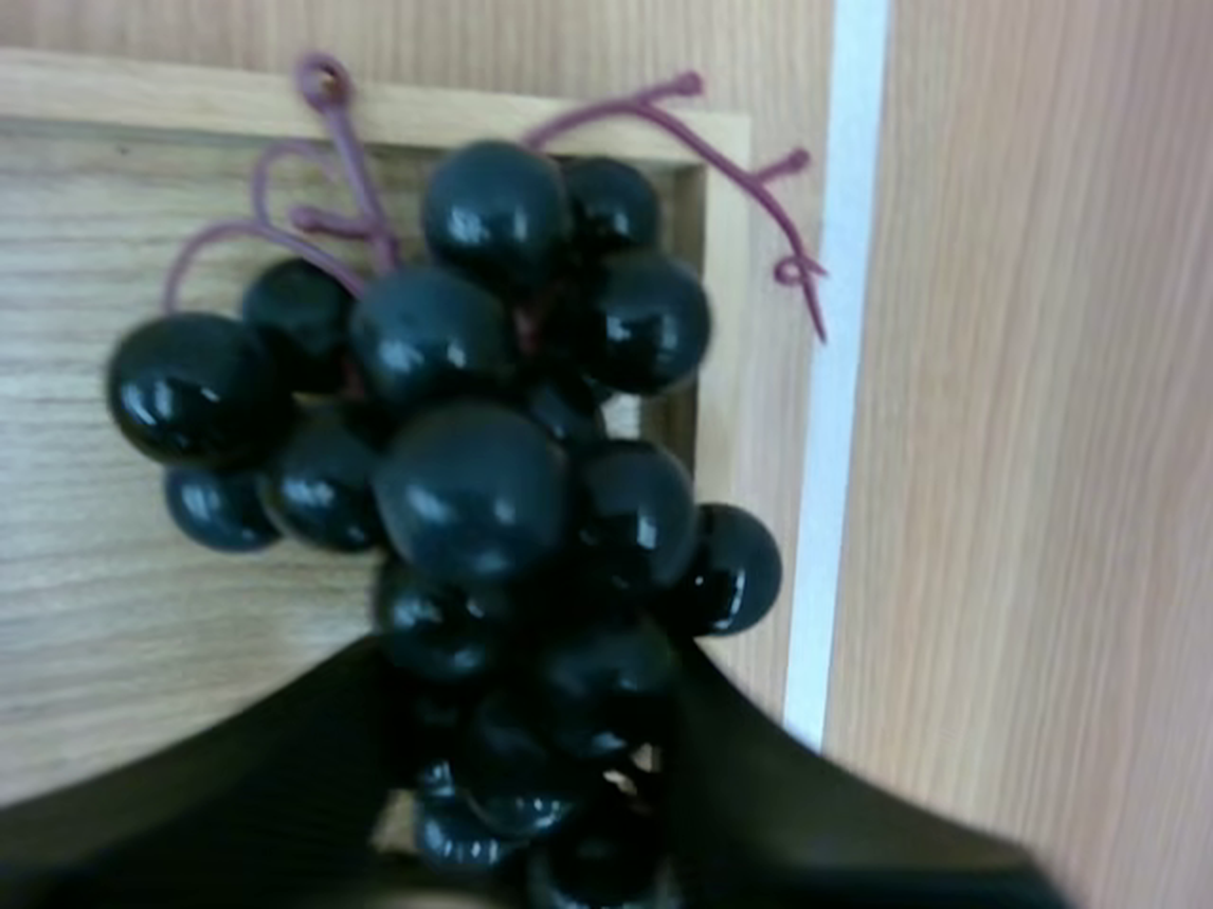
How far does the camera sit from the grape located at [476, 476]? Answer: 7.6 centimeters
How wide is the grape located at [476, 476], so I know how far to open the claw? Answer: 2.1 centimeters
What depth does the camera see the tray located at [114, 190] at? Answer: 11.2 centimeters
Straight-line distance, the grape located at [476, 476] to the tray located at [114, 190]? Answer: 8.4 centimeters
